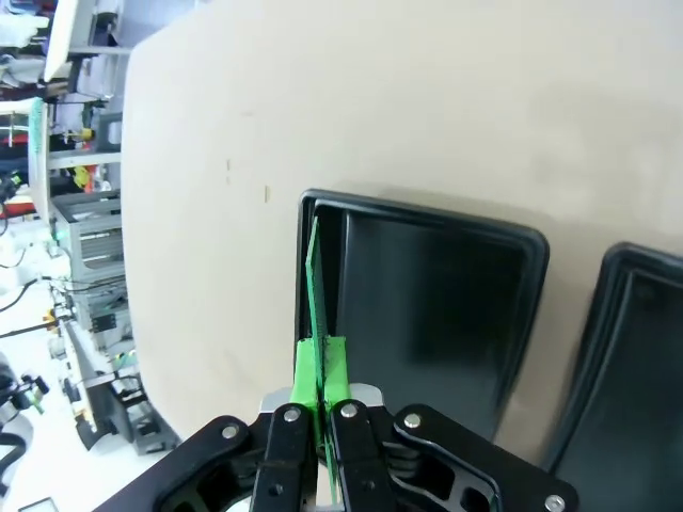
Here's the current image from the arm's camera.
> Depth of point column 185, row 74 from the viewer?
Depth: 34.6 centimeters.
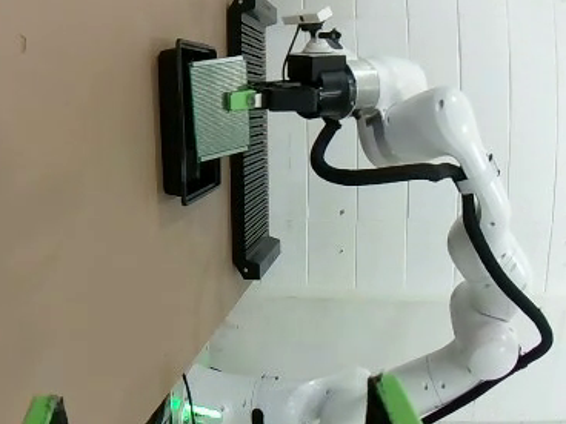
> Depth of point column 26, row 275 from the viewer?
Depth: 37.3 centimeters.
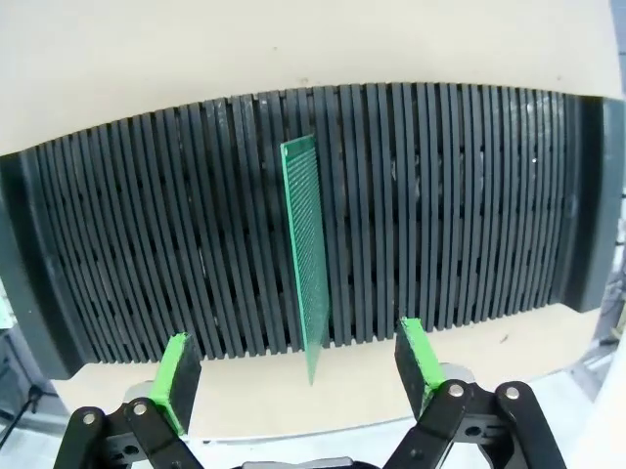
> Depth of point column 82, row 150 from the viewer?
Depth: 18.9 centimeters.
